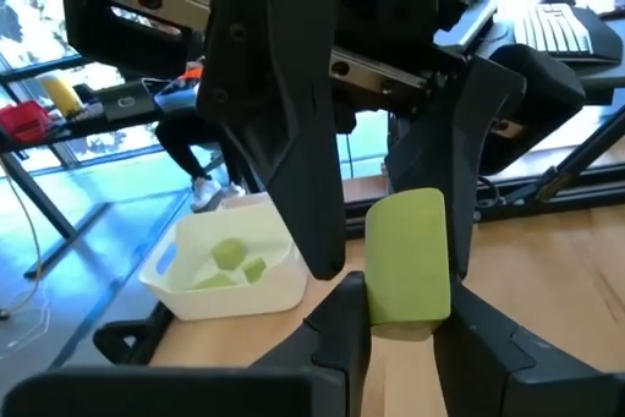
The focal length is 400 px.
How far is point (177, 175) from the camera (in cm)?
316.9
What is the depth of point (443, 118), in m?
0.16
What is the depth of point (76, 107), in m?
1.94
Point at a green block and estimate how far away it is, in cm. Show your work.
Position in the image: (409, 258)
Opposite edges: (364, 268), (447, 263)
Apparent size = √((447 − 364)² + (268 − 263)²) = 83 px
True size ≈ 2.0 cm
Depth = focal length × true size ÷ apparent size = 400 × 2.0 ÷ 83 = 9.6 cm
